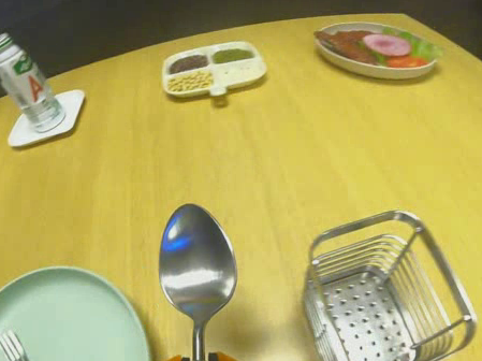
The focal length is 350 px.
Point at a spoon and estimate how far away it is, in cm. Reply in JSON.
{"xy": [180, 249], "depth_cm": 16.5}
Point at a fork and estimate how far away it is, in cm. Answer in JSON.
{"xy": [14, 351], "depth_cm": 28.0}
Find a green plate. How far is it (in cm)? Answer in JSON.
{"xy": [67, 312], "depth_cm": 30.0}
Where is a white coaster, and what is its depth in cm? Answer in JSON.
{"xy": [24, 136], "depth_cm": 52.8}
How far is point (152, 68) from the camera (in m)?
0.614
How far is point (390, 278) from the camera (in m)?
0.266
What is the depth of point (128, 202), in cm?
39.0
